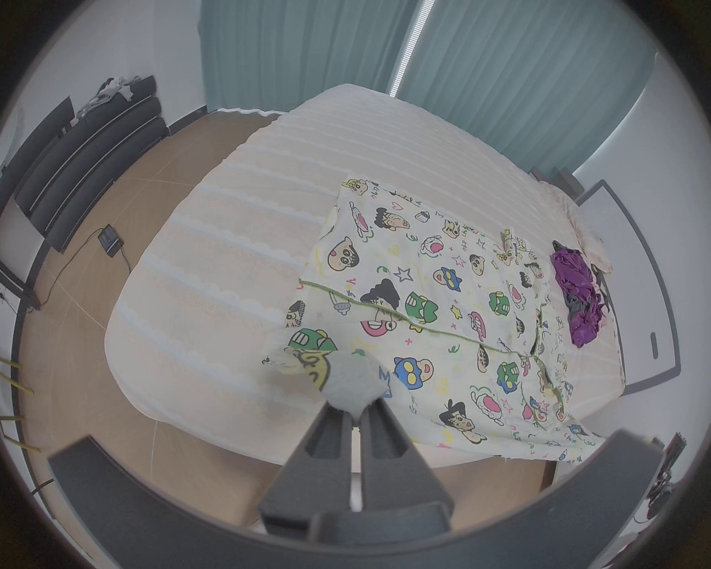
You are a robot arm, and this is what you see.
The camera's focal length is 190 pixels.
[INFO] deeper of the point at (435, 188) and the point at (416, 291): point at (435, 188)
[INFO] the point at (433, 257)/the point at (400, 345) farther from lens: point at (433, 257)
[INFO] est. distance the point at (468, 144) to the point at (435, 188) (cm): 66.0
[INFO] the point at (468, 144) distance from lens (cm): 71.7
[INFO] the point at (487, 128) distance from viewpoint (cm): 102.6
[INFO] camera-to-point at (185, 338) distance (cm): 16.2
